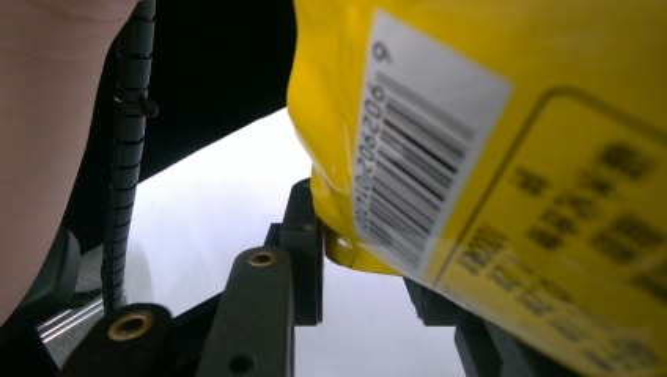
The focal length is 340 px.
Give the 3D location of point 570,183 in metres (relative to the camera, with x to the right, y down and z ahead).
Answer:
(0.031, -0.001, 0.045)

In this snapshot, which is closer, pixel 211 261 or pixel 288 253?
pixel 288 253

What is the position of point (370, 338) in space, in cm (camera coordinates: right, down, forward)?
(2.2, 9.0, 20.3)

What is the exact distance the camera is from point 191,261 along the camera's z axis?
11.00 inches

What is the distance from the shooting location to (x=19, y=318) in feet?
0.68

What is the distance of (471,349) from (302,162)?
0.899 ft

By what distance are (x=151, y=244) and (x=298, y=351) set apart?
0.18 m

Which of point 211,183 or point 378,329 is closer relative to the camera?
point 378,329

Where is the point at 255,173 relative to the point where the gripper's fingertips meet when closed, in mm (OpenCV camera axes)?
(-85, -21, 224)

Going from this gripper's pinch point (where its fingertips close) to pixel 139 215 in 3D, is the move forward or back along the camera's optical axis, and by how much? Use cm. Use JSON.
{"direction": "forward", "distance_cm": 22.3}

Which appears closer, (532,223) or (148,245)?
(532,223)

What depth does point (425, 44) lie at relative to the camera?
0.04m

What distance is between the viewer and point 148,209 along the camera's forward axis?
0.34 metres

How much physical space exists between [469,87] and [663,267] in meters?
0.03

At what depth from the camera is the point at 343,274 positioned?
238 millimetres

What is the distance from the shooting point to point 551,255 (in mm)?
51

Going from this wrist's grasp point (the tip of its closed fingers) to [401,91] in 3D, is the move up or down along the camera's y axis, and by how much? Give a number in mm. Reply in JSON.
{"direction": "up", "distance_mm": 19}

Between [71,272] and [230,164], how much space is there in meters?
0.16

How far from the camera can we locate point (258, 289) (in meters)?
0.06

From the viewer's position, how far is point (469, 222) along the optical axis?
4.8cm

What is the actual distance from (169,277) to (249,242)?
2.75 inches

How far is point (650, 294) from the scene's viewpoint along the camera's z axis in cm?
4.4

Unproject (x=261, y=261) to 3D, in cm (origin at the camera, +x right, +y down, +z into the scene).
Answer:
(-1.5, 1.6, 7.2)

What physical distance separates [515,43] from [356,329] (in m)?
0.20

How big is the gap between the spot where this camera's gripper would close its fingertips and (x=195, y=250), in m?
0.22

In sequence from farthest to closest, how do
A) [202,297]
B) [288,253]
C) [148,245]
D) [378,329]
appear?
[148,245], [202,297], [378,329], [288,253]

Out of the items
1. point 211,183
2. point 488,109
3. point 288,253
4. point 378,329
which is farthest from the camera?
point 211,183
